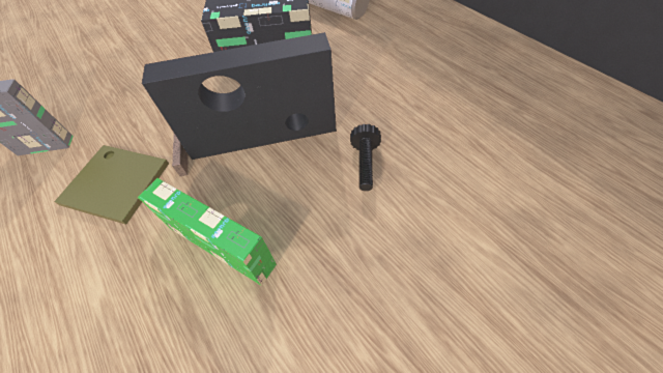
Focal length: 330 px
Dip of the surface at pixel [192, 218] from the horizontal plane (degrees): 0 degrees
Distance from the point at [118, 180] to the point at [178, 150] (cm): 8 centimetres
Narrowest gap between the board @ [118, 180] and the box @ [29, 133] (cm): 5 centimetres
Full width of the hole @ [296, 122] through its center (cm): 3 centimetres
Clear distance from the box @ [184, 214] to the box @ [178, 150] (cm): 5 centimetres
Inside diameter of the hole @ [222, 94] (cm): 5 centimetres
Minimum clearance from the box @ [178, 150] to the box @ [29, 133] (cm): 16 centimetres
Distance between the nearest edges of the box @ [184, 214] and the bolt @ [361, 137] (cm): 12 centimetres
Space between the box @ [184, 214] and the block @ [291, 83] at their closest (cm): 8 centimetres
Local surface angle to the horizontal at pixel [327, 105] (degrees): 90 degrees
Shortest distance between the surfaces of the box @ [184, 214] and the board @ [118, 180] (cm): 5 centimetres
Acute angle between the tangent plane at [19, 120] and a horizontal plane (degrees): 90 degrees
